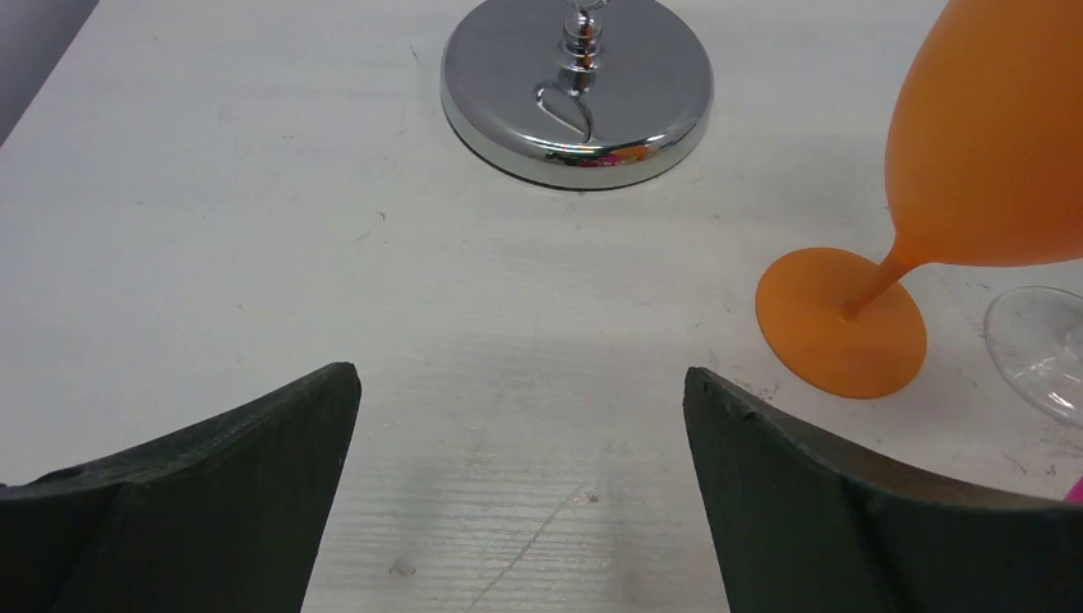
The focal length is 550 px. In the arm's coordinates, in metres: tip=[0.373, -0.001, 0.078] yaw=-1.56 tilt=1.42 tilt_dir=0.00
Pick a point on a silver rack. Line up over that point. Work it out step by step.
Silver rack: pixel (577, 96)
Going straight down, the gripper lands at: (517, 451)
Error right in the picture ≈ 0.026 m
Error up in the picture ≈ 0.175 m
Picture right, in the arm's axes = (cos(yaw), sin(yaw)) = (cos(-1.56), sin(-1.56)) = (0.011, -1.000)
Picture up, in the arm's axes = (-sin(yaw), cos(yaw)) = (1.000, 0.011)
Move = error right * picture right + error up * picture up = 0.026 * (0.011, -1.000) + 0.175 * (1.000, 0.011) = (0.175, -0.024) m
New position = tip + move = (0.373, -0.001) + (0.175, -0.024) = (0.548, -0.025) m
Distance to move = sqrt(0.175^2 + (-0.024)^2) = 0.177 m
Lined up to begin with (within 0.02 m)? 0.177 >= 0.02, so no
